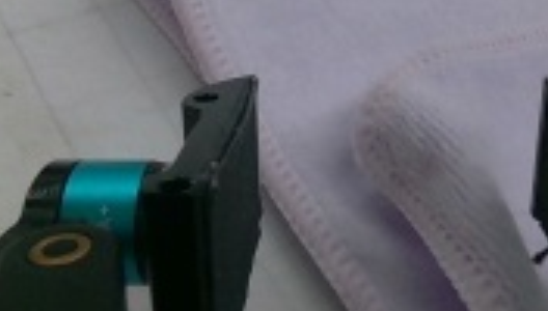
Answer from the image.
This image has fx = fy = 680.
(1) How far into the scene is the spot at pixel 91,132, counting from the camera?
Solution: 14.0 centimeters
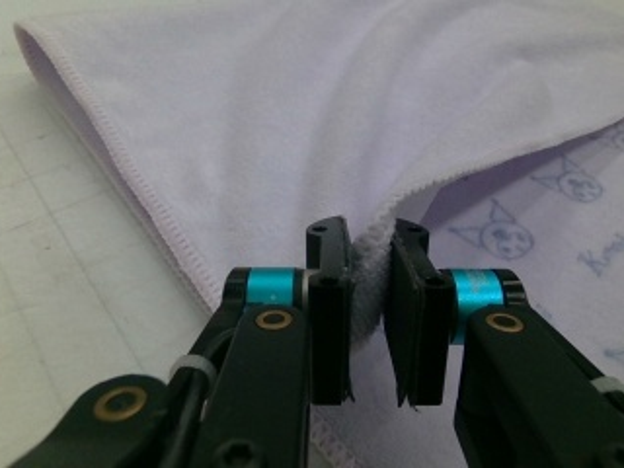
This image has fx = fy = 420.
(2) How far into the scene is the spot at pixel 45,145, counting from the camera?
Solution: 17.8 centimeters
